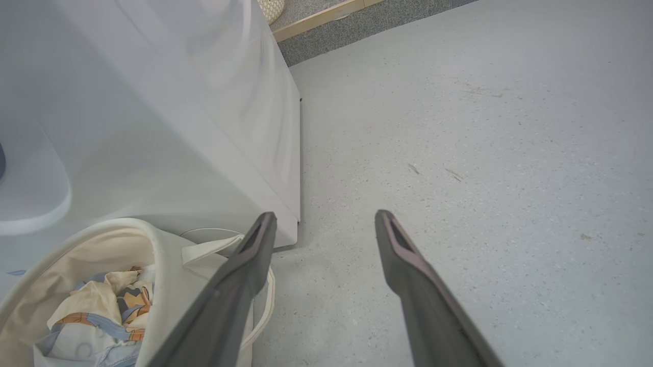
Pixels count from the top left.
[request] The washing machine near (153,117) — depth? I need it in cm. Just the number.
[reply] 19.9
[request] Pixel (463,332) — depth? I need it in cm. Just the number.
[reply] 6.2
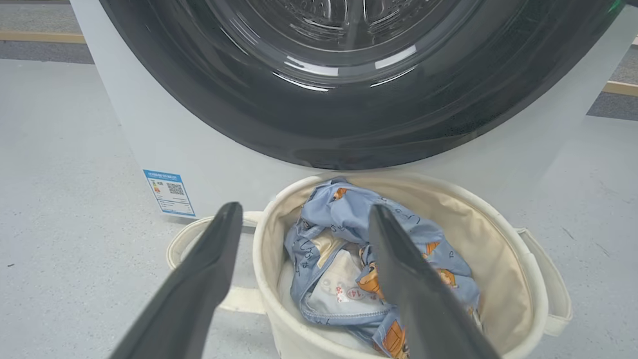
[request] The door near (356,133) — depth? I need it in cm. Just the number.
[reply] 37.0
[request] Pixel (0,164) — depth? I need it in cm. Just the number.
[reply] 73.2
